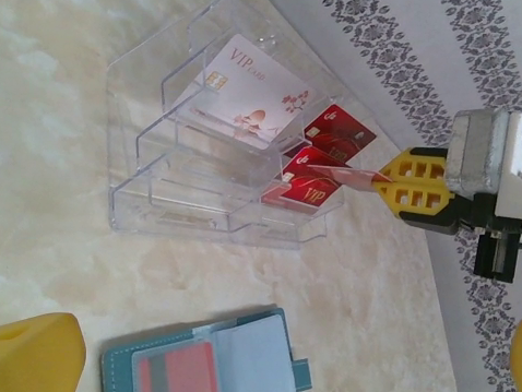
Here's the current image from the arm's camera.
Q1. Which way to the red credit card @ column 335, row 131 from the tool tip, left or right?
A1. Right

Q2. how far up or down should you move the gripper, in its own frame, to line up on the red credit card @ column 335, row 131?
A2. Down 0.039 m

